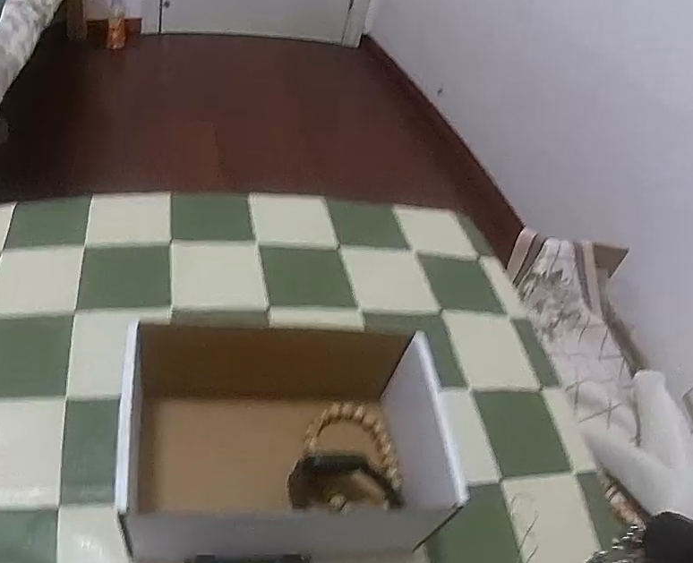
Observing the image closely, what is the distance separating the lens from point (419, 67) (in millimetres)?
1959

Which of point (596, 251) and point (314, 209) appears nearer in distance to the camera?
point (314, 209)

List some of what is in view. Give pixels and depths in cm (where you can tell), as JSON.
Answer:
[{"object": "glittering chain", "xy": [602, 561]}, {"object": "gold chain bracelet", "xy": [353, 424]}, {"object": "open white cardboard box", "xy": [286, 532], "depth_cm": 26.0}, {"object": "dark watch", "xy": [330, 482], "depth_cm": 33.1}, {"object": "green-and-white checkered table", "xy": [26, 393], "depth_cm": 32.4}]

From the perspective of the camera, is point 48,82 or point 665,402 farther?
point 48,82

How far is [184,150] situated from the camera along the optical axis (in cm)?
142.9

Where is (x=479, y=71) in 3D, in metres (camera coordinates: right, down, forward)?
(0.424, -0.666, 1.591)

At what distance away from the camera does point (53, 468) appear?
0.954 ft

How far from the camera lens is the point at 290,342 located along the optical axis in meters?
0.339

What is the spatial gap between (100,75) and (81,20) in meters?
0.476

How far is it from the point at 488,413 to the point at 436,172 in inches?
53.02

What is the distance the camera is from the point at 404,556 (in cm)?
31.3

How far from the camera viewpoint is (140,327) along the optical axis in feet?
1.003

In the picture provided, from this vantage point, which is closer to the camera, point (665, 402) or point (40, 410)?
point (40, 410)

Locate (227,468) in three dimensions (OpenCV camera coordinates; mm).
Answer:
(-74, 117, 324)

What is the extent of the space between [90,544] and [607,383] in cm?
82.7

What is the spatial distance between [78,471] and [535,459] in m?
0.335

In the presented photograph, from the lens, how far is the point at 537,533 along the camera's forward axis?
0.351 m

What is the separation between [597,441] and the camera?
2.424ft
